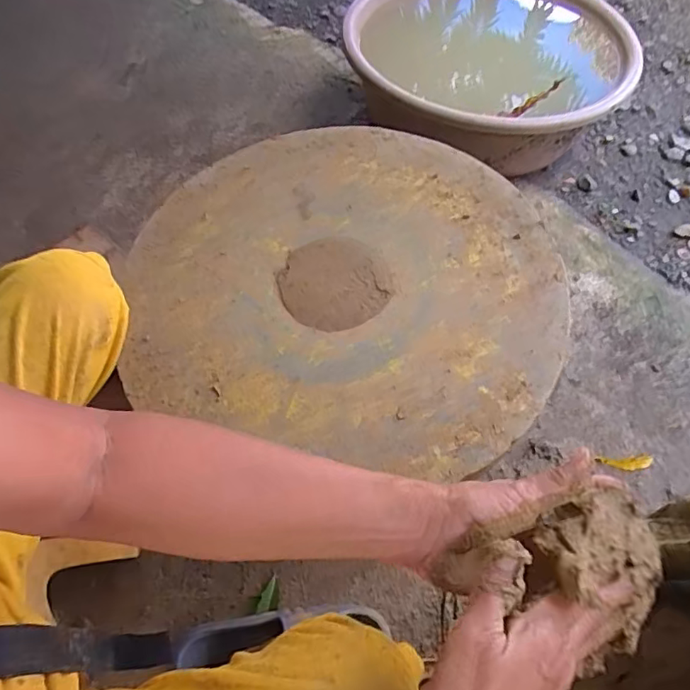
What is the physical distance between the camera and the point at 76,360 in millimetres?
476

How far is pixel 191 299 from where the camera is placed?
0.570 meters

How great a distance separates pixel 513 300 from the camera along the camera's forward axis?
556mm

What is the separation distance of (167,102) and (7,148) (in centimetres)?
38.2

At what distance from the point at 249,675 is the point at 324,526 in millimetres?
123

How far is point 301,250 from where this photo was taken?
1.959 feet

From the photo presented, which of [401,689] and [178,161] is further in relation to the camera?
[178,161]

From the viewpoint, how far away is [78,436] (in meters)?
0.296

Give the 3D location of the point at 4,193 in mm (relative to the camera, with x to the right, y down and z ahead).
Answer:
(-731, -326, 1156)

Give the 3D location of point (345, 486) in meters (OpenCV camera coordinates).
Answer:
(0.000, 0.087, 0.330)

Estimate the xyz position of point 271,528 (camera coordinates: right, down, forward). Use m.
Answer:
(-0.044, 0.110, 0.323)

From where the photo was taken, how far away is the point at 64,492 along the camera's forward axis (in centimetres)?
28.1

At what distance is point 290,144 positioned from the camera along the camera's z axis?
68.9cm

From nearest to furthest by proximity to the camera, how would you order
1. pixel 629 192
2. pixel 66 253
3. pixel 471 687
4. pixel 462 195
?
pixel 471 687 → pixel 66 253 → pixel 462 195 → pixel 629 192

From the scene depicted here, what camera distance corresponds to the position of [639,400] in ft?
2.860

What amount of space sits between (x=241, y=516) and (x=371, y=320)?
0.277m

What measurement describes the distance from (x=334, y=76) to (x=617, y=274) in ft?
2.674

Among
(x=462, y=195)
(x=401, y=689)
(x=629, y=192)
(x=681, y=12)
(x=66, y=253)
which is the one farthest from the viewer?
(x=681, y=12)

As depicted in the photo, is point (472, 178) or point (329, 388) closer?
point (329, 388)

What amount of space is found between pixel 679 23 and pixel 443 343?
145.0 centimetres

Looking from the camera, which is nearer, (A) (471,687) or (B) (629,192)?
(A) (471,687)

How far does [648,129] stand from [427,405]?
1092 millimetres

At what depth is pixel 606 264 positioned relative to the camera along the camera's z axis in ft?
3.370
